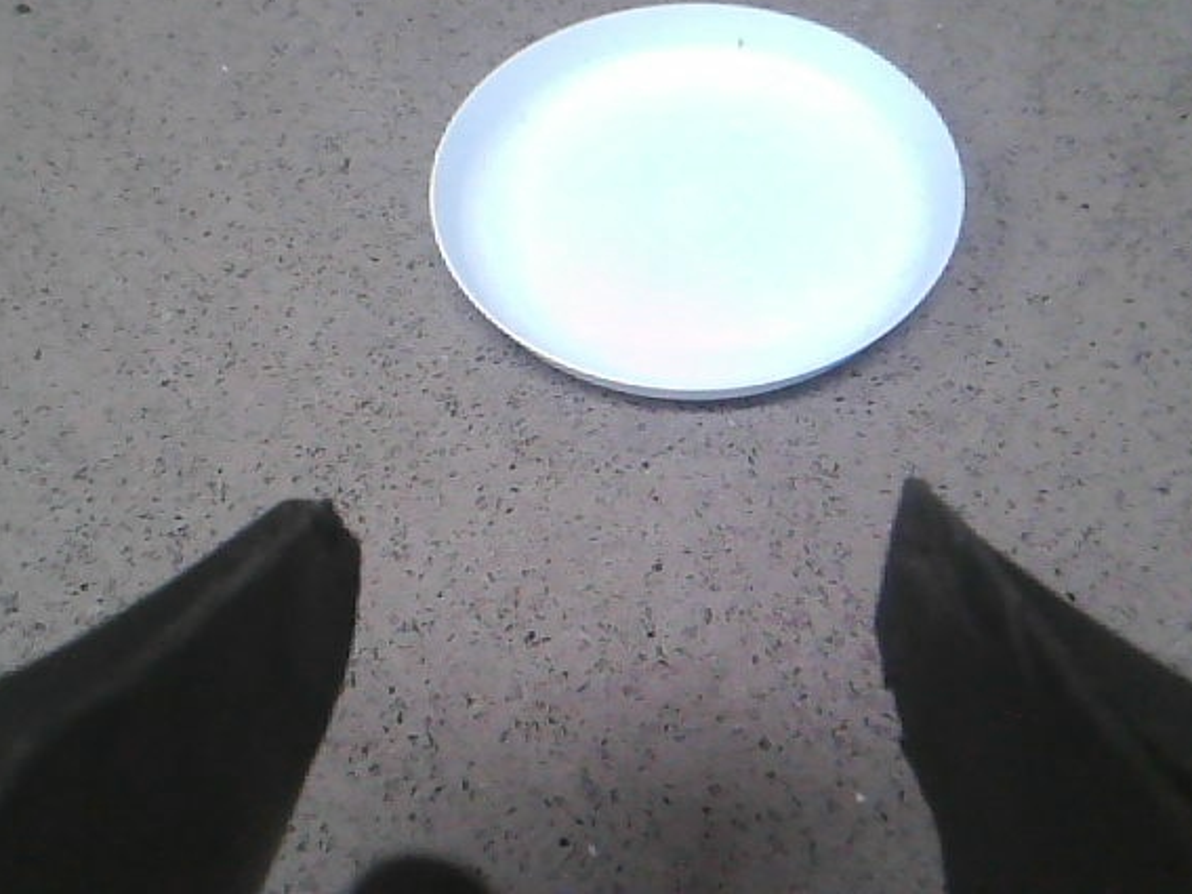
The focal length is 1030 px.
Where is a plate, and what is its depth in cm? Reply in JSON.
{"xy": [694, 198], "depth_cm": 38.2}
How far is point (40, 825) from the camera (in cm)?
6.6
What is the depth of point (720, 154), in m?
0.394
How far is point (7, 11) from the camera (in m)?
0.464
